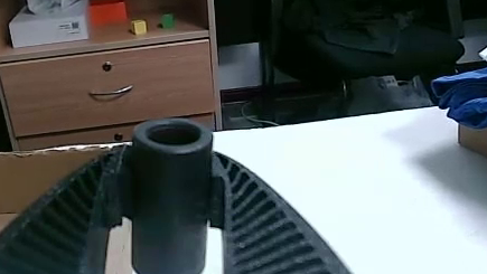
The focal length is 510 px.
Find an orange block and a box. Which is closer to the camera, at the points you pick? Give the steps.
Orange block: pixel (108, 10), depth: about 111.6 cm
Box: pixel (31, 29), depth: about 101.1 cm
Comparison: 101.1 < 111.6
Closer: box
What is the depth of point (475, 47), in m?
1.568
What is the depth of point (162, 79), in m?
1.000
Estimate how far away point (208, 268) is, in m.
0.286
